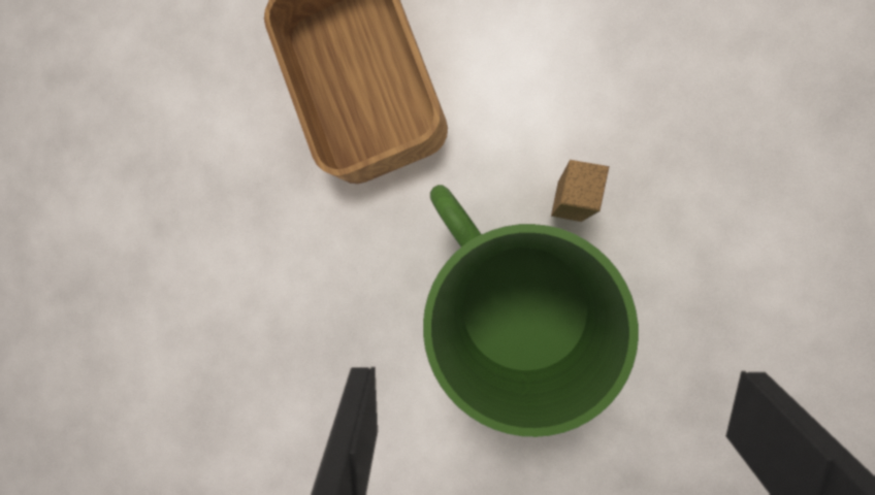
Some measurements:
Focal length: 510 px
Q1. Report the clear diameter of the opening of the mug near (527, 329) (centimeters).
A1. 8.1

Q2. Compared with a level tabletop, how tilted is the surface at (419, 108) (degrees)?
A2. 0

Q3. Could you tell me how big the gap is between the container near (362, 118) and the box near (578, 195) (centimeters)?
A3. 7.3

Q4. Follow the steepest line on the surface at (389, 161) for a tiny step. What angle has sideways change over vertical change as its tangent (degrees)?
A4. 1

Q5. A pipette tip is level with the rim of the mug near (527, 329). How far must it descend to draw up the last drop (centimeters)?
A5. 8.9

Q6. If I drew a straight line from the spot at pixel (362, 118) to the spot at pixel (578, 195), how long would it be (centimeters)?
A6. 15.1

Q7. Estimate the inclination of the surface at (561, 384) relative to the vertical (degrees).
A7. 3

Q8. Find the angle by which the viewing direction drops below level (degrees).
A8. 81

